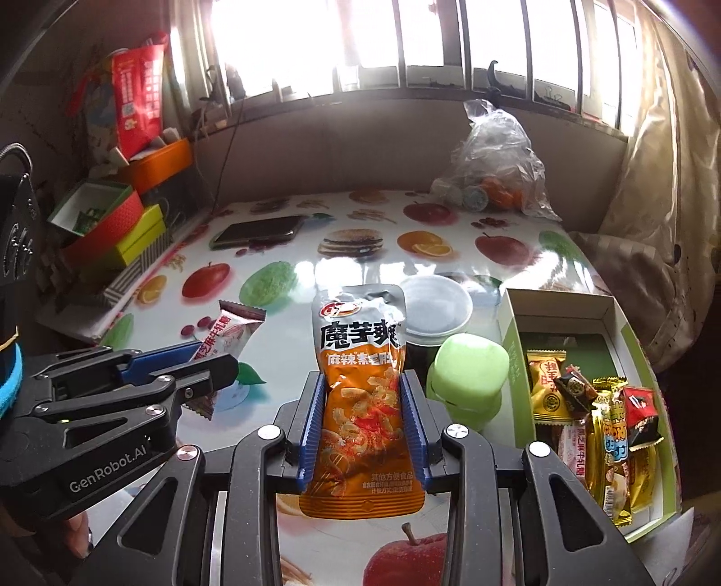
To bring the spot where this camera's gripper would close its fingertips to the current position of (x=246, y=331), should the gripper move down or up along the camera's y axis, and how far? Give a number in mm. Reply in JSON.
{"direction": "up", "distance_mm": 22}

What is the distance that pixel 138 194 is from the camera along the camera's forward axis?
0.425 metres

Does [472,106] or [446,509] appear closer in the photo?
[446,509]

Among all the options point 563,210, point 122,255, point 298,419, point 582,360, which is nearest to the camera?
point 298,419

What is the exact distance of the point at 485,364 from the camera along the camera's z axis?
0.155 meters

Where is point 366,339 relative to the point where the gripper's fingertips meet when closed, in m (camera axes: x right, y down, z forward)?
(0.002, -0.021, 0.003)

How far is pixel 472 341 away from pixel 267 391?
0.174 m

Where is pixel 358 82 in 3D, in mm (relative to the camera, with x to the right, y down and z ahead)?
(-2, -483, 453)

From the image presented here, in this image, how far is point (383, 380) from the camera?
117 mm

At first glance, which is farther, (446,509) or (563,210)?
(563,210)

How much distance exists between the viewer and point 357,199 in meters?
0.518

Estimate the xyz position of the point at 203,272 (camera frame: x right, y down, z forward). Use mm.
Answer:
(-245, -53, 386)

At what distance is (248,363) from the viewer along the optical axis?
25.3 cm

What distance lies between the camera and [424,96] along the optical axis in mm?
436

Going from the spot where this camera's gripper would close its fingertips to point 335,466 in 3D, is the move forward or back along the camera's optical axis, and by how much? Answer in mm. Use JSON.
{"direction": "back", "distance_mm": 34}

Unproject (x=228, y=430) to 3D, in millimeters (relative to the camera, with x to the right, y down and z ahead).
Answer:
(-111, 105, 201)

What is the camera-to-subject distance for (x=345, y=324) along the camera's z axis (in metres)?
0.139

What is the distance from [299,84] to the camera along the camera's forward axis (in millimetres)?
462

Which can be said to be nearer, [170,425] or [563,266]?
[170,425]

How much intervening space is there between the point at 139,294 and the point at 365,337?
1.470 ft

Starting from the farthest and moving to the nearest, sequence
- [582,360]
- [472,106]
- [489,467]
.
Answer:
[472,106], [582,360], [489,467]

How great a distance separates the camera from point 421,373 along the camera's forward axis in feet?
0.716

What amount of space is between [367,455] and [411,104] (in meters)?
0.597

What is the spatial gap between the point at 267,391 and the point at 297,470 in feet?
0.575

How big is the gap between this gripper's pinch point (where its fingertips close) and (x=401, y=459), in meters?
0.043

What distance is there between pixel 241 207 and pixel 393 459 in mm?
633

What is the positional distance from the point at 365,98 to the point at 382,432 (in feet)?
1.965
